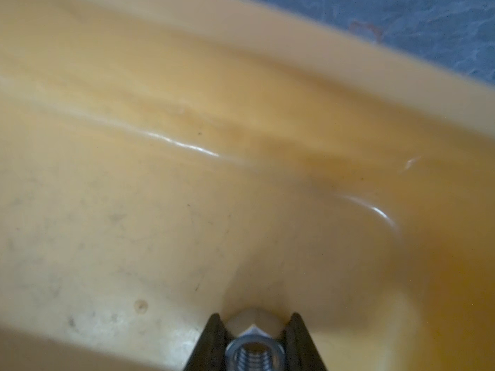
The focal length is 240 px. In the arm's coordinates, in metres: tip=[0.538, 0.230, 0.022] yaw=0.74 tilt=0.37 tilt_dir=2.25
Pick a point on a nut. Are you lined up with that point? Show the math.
Nut: pixel (253, 359)
Where the gripper would land: (252, 330)
Offset right in the picture ≈ 0.000 m
Offset up in the picture ≈ -0.008 m
Picture right, in the arm's axes = (cos(yaw), sin(yaw)) = (cos(0.74), sin(0.74)) = (0.738, 0.674)
Picture up, in the arm's axes = (-sin(yaw), cos(yaw)) = (-0.674, 0.738)
Move = offset right × picture right + offset up × picture up = 0.000 × (0.738, 0.674) + (-0.008) × (-0.674, 0.738) = (0.005, -0.006) m
Goal = tip + move = (0.538, 0.230) + (0.005, -0.006) = (0.543, 0.224) m
Length of the move = √(0.005² + (-0.006)²) = 0.008 m
Lined up (within 0.02 m)? 0.008 < 0.02, so yes
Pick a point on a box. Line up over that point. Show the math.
Box: pixel (95, 209)
Where the gripper would land: (252, 330)
Offset right in the picture ≈ -0.061 m
Offset up in the picture ≈ 0.045 m
Picture right, in the arm's axes = (cos(yaw), sin(yaw)) = (cos(0.74), sin(0.74)) = (0.738, 0.674)
Picture up, in the arm's axes = (-sin(yaw), cos(yaw)) = (-0.674, 0.738)
Move = offset right × picture right + offset up × picture up = -0.061 × (0.738, 0.674) + 0.045 × (-0.674, 0.738) = (-0.075, -0.008) m
Goal = tip + move = (0.538, 0.230) + (-0.075, -0.008) = (0.463, 0.222) m
Length of the move = √((-0.075)² + (-0.008)²) = 0.075 m
Lined up to begin with (within 0.02 m)? 0.075 ≥ 0.02, so no
